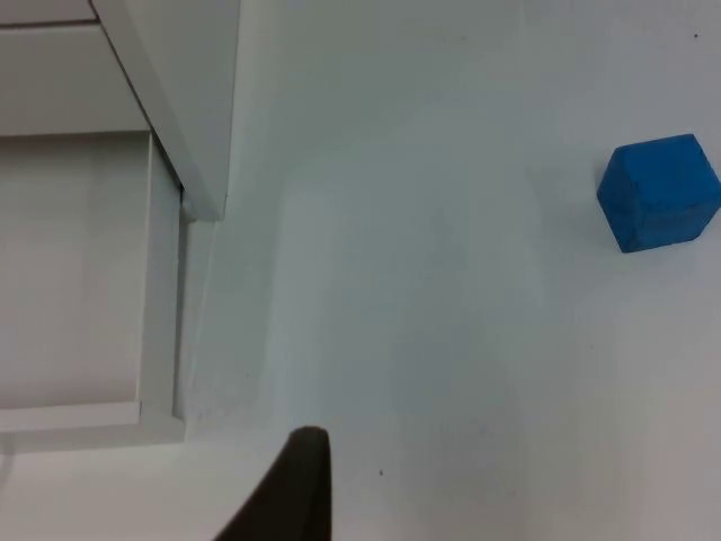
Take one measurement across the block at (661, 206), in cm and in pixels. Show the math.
Physical size ≈ 6.9 cm
Edges: (648, 141), (669, 245)
Size in the image = √((669 − 648)² + (245 − 141)²) = 106 px
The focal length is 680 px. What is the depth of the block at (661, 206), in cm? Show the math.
Depth = focal length × physical size / size in the image = 680 × 6.9 / 106 = 44.3 cm
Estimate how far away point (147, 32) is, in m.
0.339
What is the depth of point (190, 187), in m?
0.438
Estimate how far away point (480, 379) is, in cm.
41.3
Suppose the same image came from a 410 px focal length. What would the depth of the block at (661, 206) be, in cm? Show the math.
Depth = focal length × physical size / size in the image = 410 × 6.9 / 106 = 26.7 cm
